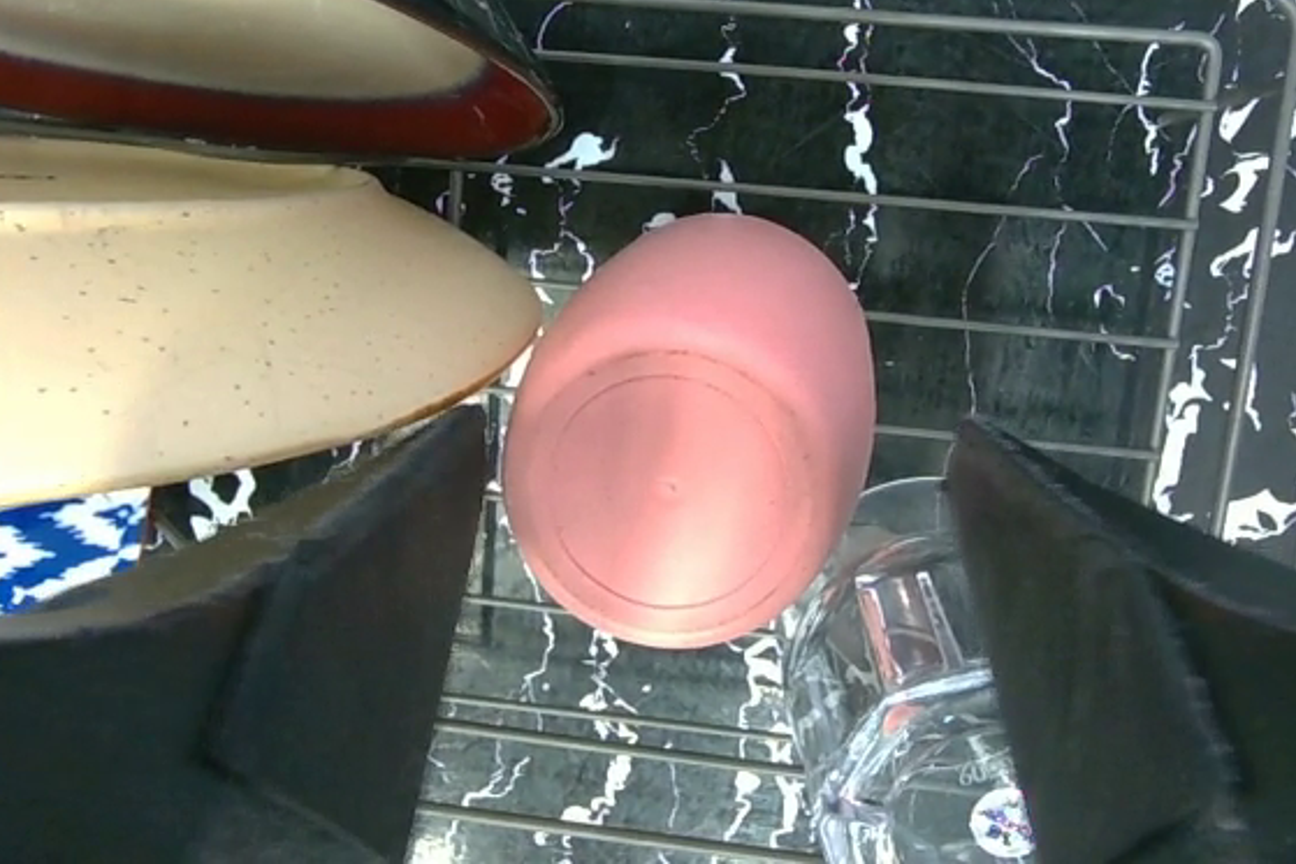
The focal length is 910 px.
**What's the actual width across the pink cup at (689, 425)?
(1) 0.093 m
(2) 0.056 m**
2

